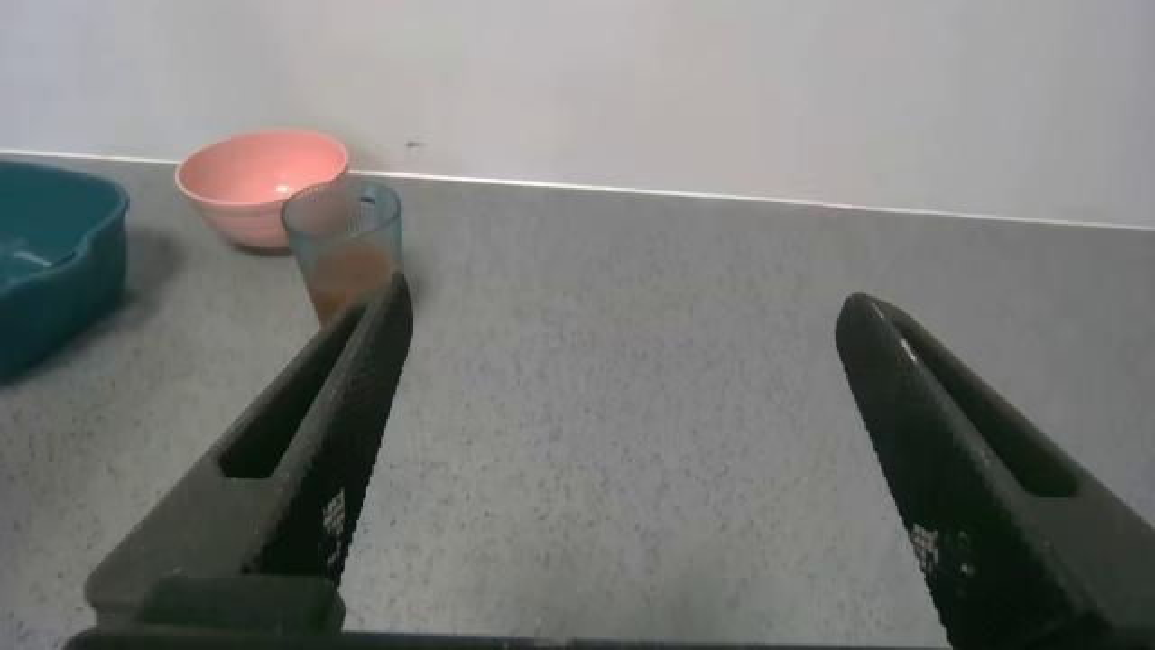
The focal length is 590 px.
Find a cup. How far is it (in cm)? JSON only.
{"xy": [343, 213], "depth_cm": 46.8}
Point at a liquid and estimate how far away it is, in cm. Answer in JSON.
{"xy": [354, 268], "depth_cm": 42.1}
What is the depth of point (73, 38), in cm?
59.1
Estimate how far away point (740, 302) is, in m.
0.56
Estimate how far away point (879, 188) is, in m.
0.70
